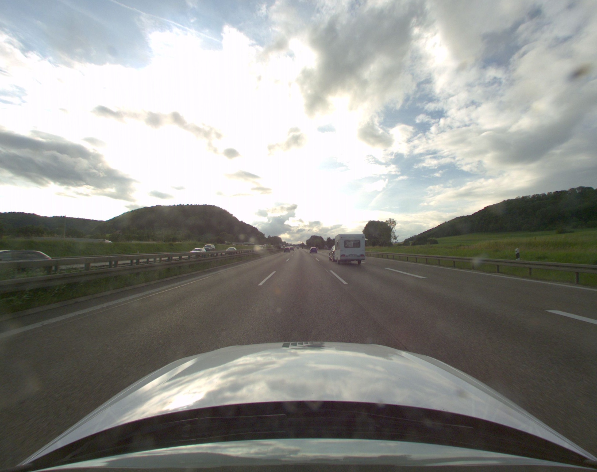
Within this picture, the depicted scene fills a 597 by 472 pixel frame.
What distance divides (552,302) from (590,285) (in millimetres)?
4871

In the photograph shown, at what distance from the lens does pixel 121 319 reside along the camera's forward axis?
5636 mm

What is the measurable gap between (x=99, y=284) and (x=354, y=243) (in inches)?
604

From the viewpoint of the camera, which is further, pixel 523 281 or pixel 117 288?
pixel 523 281

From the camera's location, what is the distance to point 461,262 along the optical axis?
64.3 ft

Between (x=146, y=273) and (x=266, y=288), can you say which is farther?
(x=146, y=273)

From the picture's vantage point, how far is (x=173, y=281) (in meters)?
12.2

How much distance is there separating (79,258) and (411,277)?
13196 millimetres

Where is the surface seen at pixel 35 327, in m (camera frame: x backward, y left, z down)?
(-5.10, 5.19, 1.79)

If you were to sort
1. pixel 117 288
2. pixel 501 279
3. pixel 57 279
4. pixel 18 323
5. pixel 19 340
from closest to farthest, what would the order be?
pixel 19 340 < pixel 18 323 < pixel 57 279 < pixel 117 288 < pixel 501 279

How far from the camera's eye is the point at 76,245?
33.5 m

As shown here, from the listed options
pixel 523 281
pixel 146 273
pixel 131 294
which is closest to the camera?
pixel 131 294

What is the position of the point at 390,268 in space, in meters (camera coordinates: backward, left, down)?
(-17.25, -6.16, 2.14)

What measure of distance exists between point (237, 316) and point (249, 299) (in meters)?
1.83

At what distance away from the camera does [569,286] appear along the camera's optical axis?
8973 millimetres

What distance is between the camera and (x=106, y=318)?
583 cm

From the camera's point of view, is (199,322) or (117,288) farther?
(117,288)

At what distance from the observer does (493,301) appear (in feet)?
22.2

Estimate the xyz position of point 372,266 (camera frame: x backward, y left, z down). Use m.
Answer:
(-18.68, -5.33, 2.23)

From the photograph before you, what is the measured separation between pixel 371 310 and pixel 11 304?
27.5 ft

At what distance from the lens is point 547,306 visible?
615 centimetres

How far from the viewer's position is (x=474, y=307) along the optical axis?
20.2ft

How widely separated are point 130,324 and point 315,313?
150 inches
